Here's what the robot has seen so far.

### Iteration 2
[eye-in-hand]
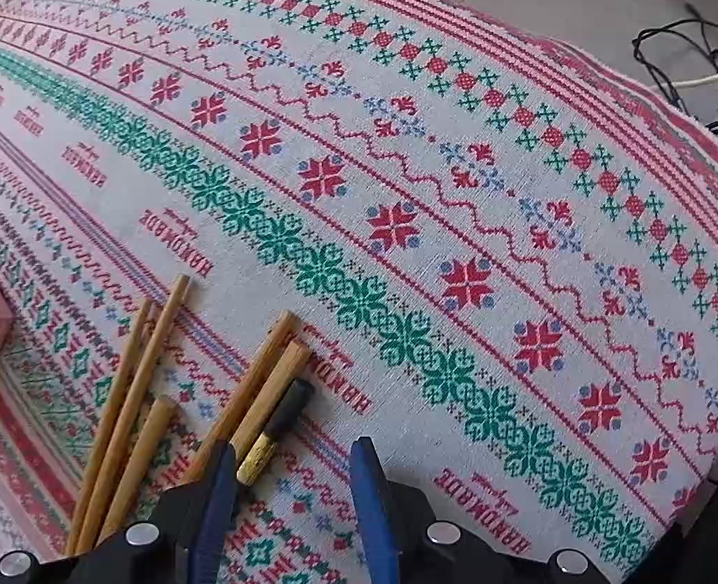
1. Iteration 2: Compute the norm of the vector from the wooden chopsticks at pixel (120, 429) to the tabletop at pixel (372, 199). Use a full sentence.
Measured point to point, the wooden chopsticks at pixel (120, 429) and the tabletop at pixel (372, 199) are 4.9 inches apart.
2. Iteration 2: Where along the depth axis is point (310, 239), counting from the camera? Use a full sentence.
The range from the camera to point (310, 239) is 5.5 inches.

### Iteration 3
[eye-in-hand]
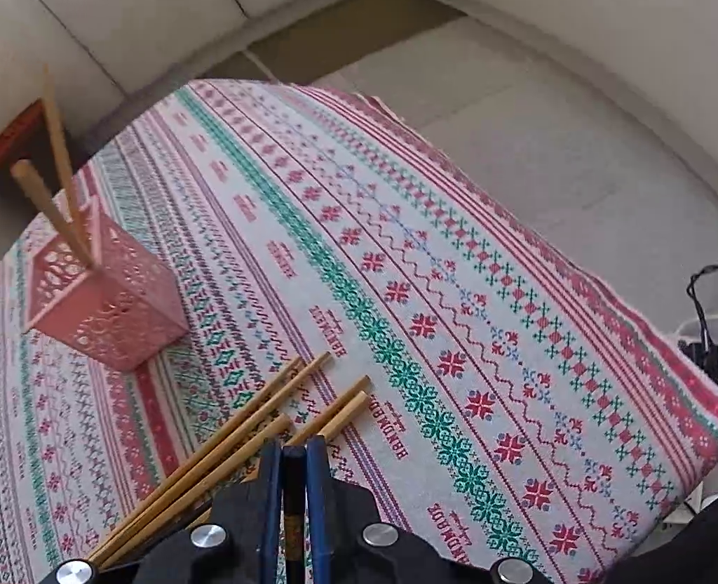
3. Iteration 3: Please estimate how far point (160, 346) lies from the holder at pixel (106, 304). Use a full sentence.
The Euclidean distance from point (160, 346) to the holder at pixel (106, 304) measures 2.5 inches.
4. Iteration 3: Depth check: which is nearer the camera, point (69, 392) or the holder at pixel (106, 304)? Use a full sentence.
Between point (69, 392) and the holder at pixel (106, 304), the lens is nearest to the holder at pixel (106, 304).
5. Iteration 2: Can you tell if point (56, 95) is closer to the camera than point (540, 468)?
No.
